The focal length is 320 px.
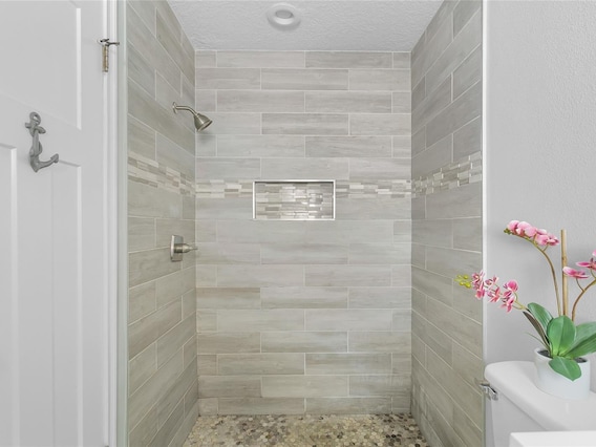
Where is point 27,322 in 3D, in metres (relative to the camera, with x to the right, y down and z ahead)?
(-0.72, 0.26, 0.87)

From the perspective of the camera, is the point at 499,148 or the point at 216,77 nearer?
the point at 499,148

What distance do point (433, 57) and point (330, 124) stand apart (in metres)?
0.68

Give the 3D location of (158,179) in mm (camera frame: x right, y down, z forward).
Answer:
(-658, -207, 1545)

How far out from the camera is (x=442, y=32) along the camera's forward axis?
1.62 m

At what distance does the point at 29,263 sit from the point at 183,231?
0.98 meters

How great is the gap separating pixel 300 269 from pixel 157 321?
35.0 inches

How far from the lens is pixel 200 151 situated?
2077mm

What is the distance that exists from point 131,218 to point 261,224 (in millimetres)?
895

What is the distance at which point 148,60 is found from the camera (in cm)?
143

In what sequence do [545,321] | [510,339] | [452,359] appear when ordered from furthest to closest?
[452,359] → [510,339] → [545,321]

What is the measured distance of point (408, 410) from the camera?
208 centimetres

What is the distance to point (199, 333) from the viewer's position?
2.08 metres

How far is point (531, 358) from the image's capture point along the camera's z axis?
103cm

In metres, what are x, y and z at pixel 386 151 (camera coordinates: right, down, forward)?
(0.57, -0.46, 2.08)

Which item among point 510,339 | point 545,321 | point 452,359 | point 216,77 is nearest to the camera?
point 545,321

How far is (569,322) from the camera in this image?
0.75 m

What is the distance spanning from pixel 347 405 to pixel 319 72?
7.01ft

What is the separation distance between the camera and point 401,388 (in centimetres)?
208

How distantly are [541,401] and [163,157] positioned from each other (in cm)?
166

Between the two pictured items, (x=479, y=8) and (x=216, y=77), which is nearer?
(x=479, y=8)

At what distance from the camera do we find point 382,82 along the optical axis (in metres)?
2.07

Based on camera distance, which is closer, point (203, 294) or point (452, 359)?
point (452, 359)
